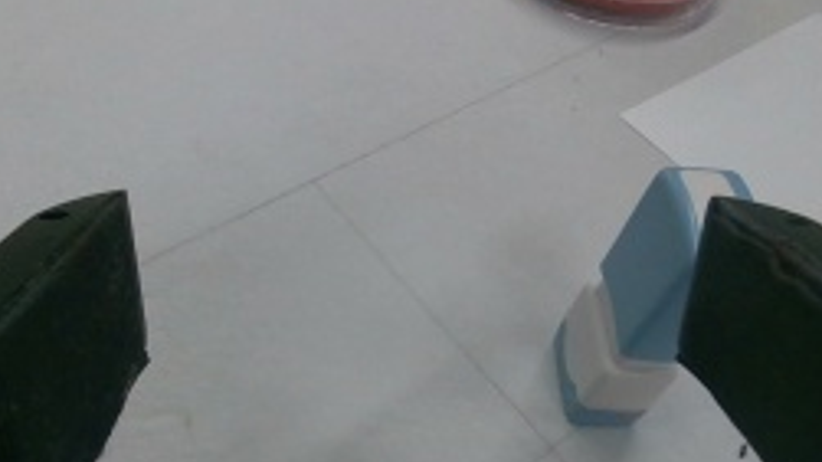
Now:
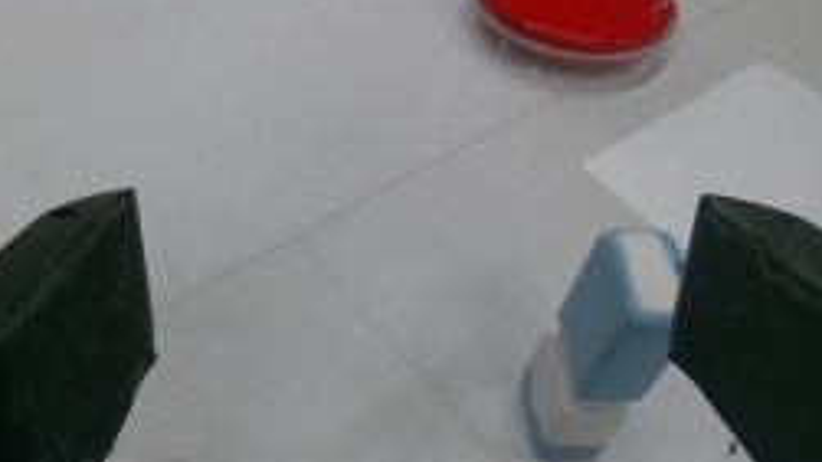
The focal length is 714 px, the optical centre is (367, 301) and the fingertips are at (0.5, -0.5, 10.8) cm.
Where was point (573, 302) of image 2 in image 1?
[618, 252]
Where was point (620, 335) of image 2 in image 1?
[679, 283]
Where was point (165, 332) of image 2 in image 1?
[171, 281]
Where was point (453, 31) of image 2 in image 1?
out of view
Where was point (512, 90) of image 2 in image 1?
[549, 34]
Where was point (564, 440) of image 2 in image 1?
[601, 404]
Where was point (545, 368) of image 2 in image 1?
[583, 325]
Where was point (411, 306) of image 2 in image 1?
[436, 256]
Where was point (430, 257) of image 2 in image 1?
[459, 205]
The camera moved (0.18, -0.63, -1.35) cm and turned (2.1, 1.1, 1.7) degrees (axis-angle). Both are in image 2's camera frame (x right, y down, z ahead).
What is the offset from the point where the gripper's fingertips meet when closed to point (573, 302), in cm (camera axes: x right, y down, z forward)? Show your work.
Same point in image 1: (618, 252)
Lens distortion: small
With the camera's turn undone = (618, 252) rotated by (-2.1, -1.1, -1.7) degrees = (601, 271)
Shift in y = 271 - 302 = -31 px
Pixels from centre = 271 - 301 = -30 px
Depth = (focal length · move down - pixels from centre · move ahead) / shift = (714 · (-0.63) - (-30) · (-1.35)) / (-31) = (-449.82 - 40.5) / (-31) = -490.32 / (-31) = 15.8 cm
Right of the camera = (x - centre x) · depth / focal length = (573 - 367) · 15.8 / 714 = 4.6 cm
Down from the camera = (y - centre y) · depth / focal length = (302 - 301) · 15.8 / 714 = 0.0 cm
From the fingertips = (right, down, depth) - fingertips = (4.6, 0.0, 15.8) - (0.5, -0.5, 10.8) = (4.1, 0.5, 5.0) cm
Would closing now pinch that exact spot? no
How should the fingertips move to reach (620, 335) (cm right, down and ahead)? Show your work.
Same point in image 1: (679, 283)
Lens distortion: small
With the camera's turn undone = (679, 283) rotated by (-2.1, -1.1, -1.7) degrees = (662, 300)
Shift in x = 662 - 620 = 42 px
Pixels from centre = 662 - 367 = 295 px
Depth = (focal length · move right - pixels from centre · move ahead) / shift = (714 · 0.18 - 295 · (-1.35)) / 42 = (128.52 - (-398.25)) / 42 = 526.77 / 42 = 12.5 cm
Right of the camera = (x - centre x) · depth / focal length = (620 - 367) · 12.5 / 714 = 4.4 cm
Down from the camera = (y - centre y) · depth / focal length = (335 - 301) · 12.5 / 714 = 0.6 cm
From the fingertips = (right, down, depth) - fingertips = (4.4, 0.6, 12.5) - (0.5, -0.5, 10.8) = (3.9, 1.1, 1.7) cm
Would closing now pinch that exact spot? maybe
